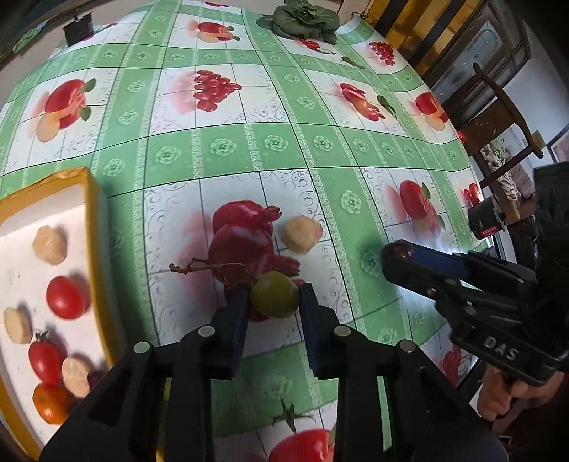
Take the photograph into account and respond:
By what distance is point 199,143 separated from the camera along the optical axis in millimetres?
173

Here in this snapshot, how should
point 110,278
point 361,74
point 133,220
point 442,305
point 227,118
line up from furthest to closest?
point 361,74, point 227,118, point 133,220, point 110,278, point 442,305

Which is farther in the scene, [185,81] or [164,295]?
[185,81]

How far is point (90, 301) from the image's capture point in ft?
0.25

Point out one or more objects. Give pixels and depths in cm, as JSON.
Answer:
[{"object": "green grape", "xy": [274, 294], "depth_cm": 10.9}, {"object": "counter", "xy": [221, 149], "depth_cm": 17.5}]

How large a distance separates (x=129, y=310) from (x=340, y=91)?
0.35 metres

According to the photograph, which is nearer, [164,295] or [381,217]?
[164,295]

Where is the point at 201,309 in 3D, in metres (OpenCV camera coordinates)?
(-0.047, 0.050, 0.131)

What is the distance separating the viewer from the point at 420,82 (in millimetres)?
295

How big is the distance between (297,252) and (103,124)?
9.20 inches

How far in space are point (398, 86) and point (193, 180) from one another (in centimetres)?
45.0

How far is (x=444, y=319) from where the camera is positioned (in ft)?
0.57

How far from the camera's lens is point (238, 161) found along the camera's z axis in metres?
0.17

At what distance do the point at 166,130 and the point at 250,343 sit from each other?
191 mm

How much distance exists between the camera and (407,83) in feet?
1.04

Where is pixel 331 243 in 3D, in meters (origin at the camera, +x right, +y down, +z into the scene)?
(0.047, 0.009, 0.170)

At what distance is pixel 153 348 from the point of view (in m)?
0.07

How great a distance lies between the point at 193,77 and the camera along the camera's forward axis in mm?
204
